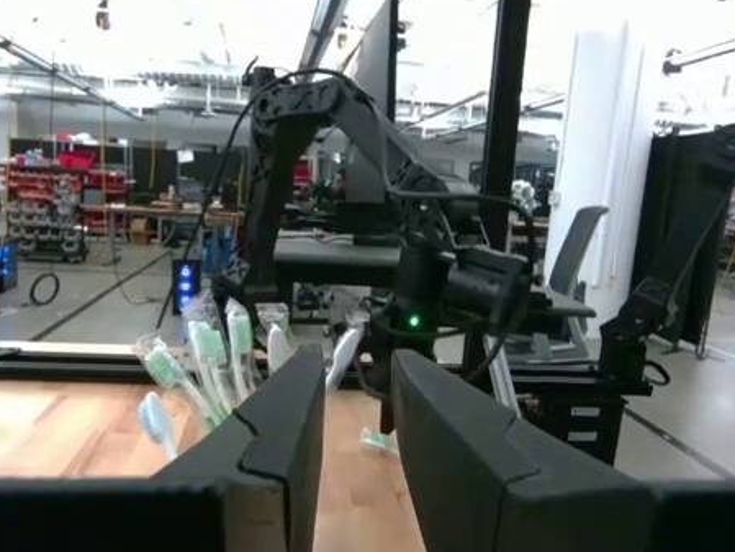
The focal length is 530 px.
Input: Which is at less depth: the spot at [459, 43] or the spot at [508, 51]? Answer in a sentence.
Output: That's the spot at [508, 51].
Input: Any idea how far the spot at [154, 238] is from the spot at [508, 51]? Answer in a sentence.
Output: They're about 446 centimetres apart.
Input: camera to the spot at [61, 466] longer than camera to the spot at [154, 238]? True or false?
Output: false
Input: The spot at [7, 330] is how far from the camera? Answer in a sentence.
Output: It's about 283 centimetres away.
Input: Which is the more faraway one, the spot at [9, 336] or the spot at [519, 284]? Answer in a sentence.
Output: That's the spot at [9, 336].
